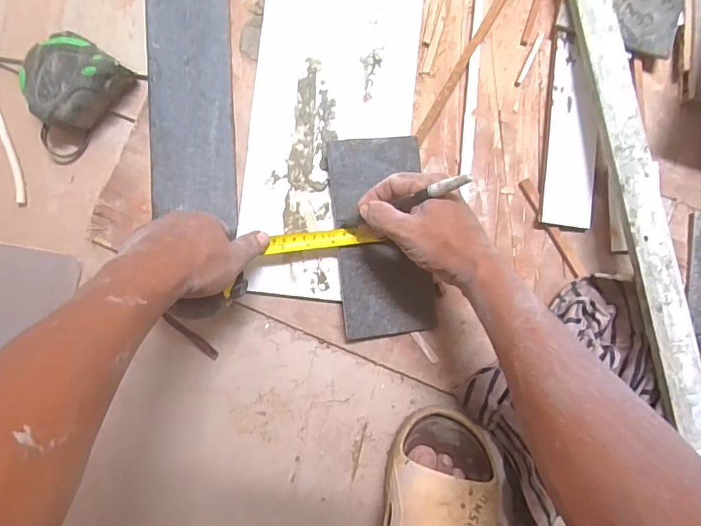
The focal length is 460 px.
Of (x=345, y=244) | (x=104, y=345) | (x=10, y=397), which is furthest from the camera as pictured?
(x=345, y=244)

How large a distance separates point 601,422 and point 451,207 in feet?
0.61

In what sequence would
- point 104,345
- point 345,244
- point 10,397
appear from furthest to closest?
point 345,244 → point 104,345 → point 10,397

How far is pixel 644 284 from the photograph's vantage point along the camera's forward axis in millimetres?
429

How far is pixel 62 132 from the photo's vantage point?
1.604ft

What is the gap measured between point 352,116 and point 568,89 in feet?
0.76

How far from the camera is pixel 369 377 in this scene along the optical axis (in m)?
0.49

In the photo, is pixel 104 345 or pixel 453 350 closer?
pixel 104 345

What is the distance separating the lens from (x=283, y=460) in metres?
0.48

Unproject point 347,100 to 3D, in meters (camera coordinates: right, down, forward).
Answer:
(-0.003, -0.172, 0.486)

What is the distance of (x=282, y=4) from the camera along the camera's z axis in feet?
1.60

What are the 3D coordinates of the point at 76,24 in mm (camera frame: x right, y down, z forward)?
(-292, -254, 493)

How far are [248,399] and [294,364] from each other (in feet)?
0.20

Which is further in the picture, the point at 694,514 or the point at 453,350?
the point at 453,350

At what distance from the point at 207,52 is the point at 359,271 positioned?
28.2 cm

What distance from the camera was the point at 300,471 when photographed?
47.9 cm

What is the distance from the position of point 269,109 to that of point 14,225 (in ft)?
0.96

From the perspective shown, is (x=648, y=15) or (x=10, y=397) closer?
(x=10, y=397)

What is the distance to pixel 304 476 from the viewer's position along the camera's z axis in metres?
0.48

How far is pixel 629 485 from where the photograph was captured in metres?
0.25

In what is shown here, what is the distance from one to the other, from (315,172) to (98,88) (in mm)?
228

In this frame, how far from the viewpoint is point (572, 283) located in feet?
1.57

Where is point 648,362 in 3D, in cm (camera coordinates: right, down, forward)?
(28.7, 9.6, 43.6)
